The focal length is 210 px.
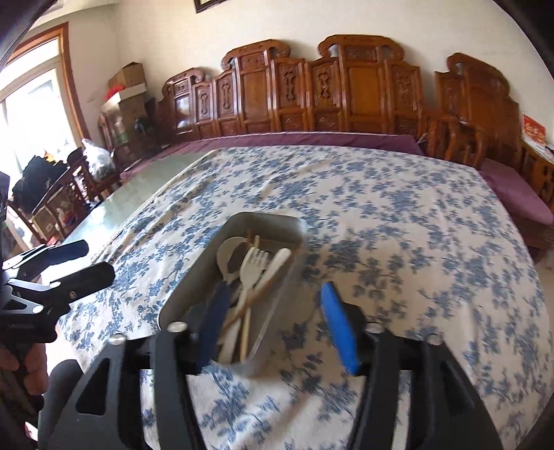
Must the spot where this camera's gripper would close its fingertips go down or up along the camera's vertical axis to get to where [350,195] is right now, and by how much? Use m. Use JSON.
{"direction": "up", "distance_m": 0.114}

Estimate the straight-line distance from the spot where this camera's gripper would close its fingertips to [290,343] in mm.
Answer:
123

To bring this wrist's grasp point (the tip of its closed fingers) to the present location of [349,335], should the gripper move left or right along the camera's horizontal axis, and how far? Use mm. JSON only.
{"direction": "right", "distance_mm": 29}

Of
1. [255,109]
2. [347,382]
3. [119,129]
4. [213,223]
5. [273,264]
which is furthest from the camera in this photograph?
[119,129]

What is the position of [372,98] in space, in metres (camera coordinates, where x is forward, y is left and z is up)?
(0.960, -0.559, 0.780)

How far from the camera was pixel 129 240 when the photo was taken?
419mm

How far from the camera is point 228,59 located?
1.119 m

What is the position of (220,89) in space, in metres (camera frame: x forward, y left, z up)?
(1.285, 0.414, 1.073)

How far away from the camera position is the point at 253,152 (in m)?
0.693

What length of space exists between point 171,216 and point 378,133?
1.170 meters

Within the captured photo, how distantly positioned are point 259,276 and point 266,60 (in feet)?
4.695

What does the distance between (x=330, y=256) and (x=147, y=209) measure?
19.64 inches

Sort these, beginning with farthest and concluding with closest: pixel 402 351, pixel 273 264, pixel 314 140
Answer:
pixel 314 140 → pixel 273 264 → pixel 402 351

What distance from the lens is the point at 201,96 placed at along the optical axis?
1363 millimetres

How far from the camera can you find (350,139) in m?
0.990

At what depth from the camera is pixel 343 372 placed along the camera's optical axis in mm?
178

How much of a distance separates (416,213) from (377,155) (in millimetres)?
290

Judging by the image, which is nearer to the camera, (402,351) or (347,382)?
(402,351)

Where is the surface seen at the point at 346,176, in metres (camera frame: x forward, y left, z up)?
(0.473, -0.168, 0.136)

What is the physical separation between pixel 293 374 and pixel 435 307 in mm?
194

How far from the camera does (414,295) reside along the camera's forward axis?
0.225 m

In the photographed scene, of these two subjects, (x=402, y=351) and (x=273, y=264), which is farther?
(x=273, y=264)

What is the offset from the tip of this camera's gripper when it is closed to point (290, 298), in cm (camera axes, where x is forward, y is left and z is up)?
(11.5, -1.7, -4.1)

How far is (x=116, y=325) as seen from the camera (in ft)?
0.817

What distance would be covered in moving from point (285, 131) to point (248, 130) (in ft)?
0.941

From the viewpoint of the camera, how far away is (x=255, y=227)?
0.329 meters

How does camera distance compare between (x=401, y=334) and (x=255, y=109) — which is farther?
(x=255, y=109)
